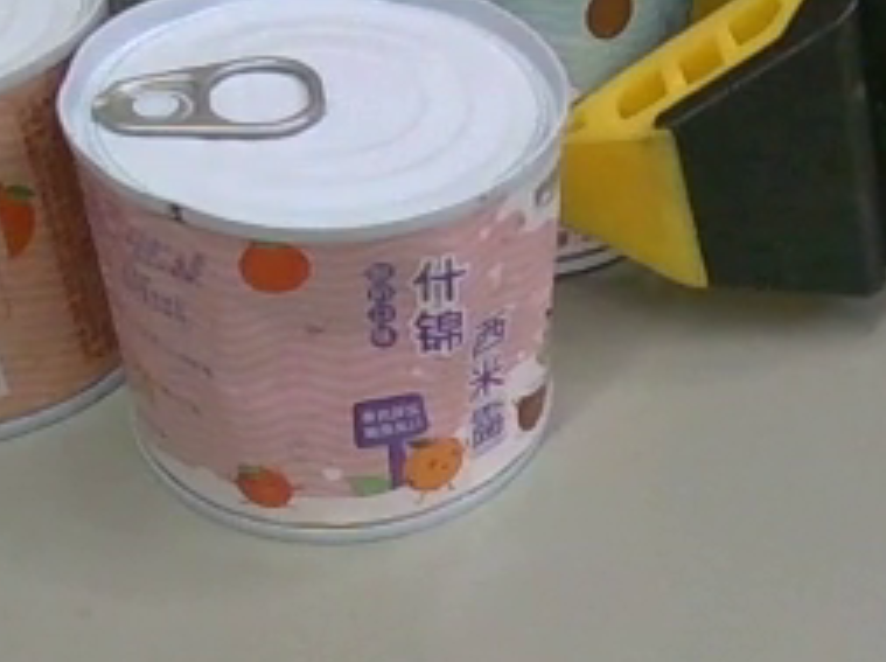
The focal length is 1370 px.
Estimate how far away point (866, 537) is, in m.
0.231
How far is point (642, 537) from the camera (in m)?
0.228
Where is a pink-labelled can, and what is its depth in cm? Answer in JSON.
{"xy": [320, 239], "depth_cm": 18.3}
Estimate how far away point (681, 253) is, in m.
0.254
